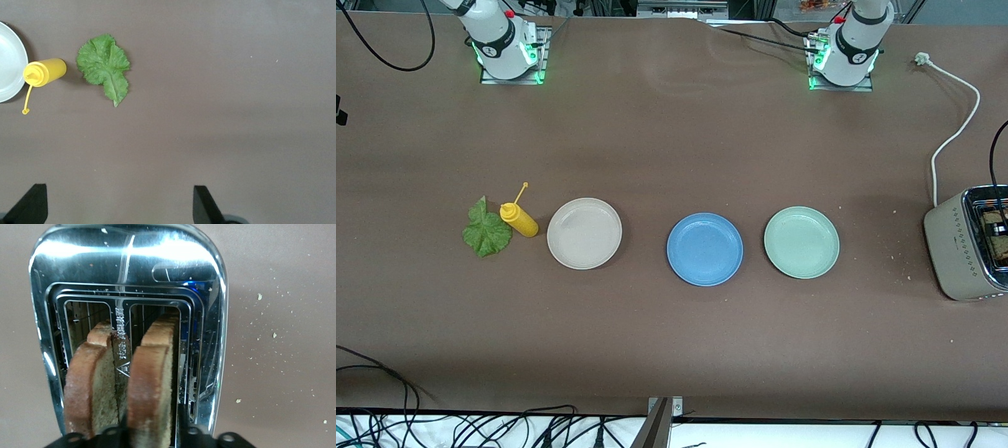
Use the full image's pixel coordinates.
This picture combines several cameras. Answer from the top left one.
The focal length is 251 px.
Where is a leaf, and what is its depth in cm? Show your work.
Pixel: (104, 68)
Edge pixels: (84, 43), (128, 87)
Size in pixels = sqrt((128 - 84)^2 + (87 - 43)^2) = 62 px
Actual size: about 14.5 cm
Distance = focal length * actual size / size in pixels = 251 * 14.5 / 62 = 58.7 cm
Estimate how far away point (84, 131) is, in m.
0.64
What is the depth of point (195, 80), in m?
0.61
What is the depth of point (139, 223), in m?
0.70
